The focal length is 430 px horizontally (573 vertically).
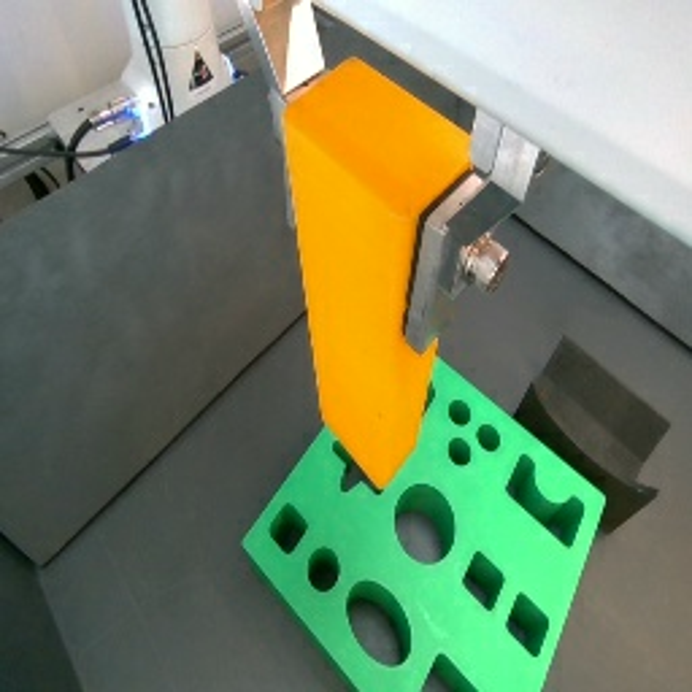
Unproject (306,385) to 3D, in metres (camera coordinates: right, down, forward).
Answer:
(-0.035, 0.031, 0.483)

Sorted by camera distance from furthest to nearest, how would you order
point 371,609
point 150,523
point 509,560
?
point 150,523 > point 371,609 > point 509,560

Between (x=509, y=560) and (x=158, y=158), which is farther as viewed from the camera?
(x=158, y=158)

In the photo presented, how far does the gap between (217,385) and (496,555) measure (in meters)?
0.306

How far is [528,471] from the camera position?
0.400 m

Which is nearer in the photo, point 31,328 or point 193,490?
point 31,328

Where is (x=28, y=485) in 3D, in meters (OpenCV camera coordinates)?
(-0.274, 0.090, 0.370)

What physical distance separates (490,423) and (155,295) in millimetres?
346

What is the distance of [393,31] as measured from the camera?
84 mm

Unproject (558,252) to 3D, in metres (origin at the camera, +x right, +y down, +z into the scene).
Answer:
(0.309, -0.101, 0.590)

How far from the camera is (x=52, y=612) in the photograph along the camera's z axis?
372 mm

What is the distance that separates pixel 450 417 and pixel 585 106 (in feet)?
1.267

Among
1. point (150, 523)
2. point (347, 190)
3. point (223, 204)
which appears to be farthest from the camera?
point (223, 204)

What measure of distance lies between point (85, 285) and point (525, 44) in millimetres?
414

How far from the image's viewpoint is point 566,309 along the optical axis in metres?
0.543

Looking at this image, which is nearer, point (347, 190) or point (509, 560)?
point (347, 190)

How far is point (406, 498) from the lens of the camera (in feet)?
1.300

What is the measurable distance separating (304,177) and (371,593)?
0.305 metres

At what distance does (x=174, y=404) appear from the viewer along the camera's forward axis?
17.43 inches

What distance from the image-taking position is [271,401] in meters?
0.473

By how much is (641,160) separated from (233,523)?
405mm

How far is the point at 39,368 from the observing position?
0.367 metres

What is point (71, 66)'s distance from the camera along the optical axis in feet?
2.392
